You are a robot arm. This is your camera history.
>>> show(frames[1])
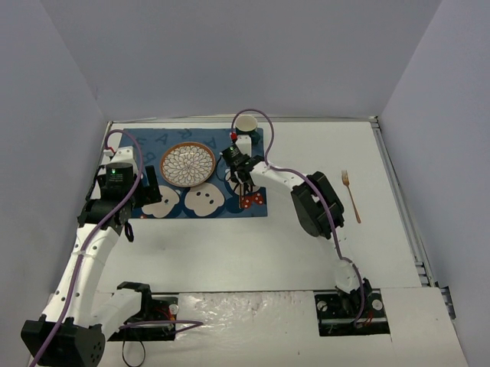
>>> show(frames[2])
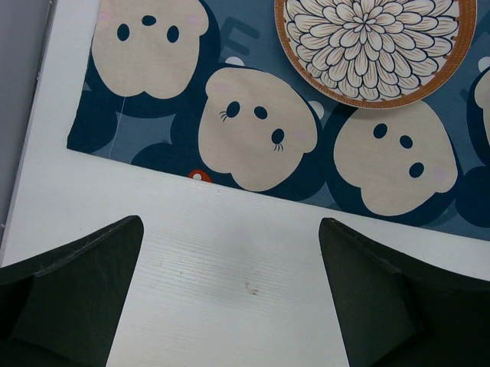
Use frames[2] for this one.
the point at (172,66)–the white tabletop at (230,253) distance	217 mm
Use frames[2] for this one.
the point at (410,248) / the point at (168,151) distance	290 mm
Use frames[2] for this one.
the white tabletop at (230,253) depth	333 mm
